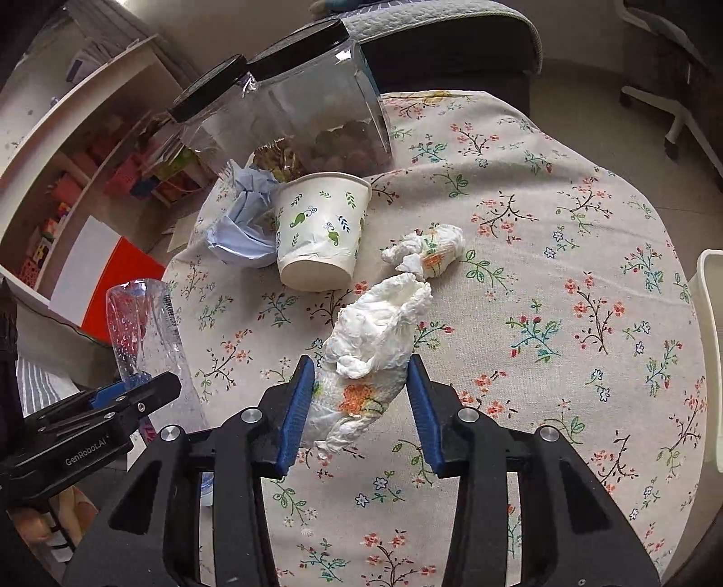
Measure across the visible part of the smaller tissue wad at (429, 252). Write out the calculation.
True span ≈ 5.6 cm
Edge pixels: (387, 263), (464, 244)
Apparent span = √((464 − 387)² + (263 − 244)²) = 79 px
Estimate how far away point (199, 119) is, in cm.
18.5
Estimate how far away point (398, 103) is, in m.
0.298
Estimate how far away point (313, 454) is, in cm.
16.9
